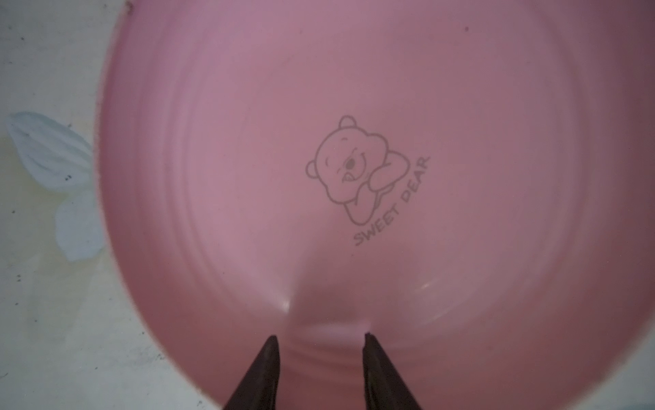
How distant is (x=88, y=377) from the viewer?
0.128m

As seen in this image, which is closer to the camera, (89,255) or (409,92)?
(409,92)

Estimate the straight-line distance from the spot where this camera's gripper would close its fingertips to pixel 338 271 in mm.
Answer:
30

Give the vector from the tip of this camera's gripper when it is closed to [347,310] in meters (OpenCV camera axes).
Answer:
(0.012, -0.014, 0.001)

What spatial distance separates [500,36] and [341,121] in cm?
6.3

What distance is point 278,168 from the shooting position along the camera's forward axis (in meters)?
0.095

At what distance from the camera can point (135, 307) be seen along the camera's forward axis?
121mm

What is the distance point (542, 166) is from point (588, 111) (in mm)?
21

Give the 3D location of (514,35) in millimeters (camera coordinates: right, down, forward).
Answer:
(70, -62, 83)

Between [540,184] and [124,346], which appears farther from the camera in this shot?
[124,346]

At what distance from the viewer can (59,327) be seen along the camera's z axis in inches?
5.05

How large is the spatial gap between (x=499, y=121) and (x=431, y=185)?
0.103ft

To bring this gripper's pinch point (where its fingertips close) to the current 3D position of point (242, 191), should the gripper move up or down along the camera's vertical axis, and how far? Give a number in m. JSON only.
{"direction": "up", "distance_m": 0.061}

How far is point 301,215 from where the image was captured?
0.313 feet

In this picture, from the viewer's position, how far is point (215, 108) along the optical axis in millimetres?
95

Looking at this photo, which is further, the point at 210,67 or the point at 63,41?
the point at 63,41

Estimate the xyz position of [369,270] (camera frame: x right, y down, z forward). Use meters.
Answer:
(0.020, 0.020, 0.094)

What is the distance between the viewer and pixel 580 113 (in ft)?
0.261

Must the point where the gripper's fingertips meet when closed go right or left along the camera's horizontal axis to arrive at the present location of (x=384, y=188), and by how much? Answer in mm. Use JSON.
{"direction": "right", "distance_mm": 26}

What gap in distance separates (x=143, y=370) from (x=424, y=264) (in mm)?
153

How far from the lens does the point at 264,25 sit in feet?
0.308

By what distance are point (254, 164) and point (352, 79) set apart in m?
0.051

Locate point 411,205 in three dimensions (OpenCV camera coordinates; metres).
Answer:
(0.036, -0.004, 0.091)

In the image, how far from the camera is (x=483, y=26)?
85 mm

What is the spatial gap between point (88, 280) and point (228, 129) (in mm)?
114
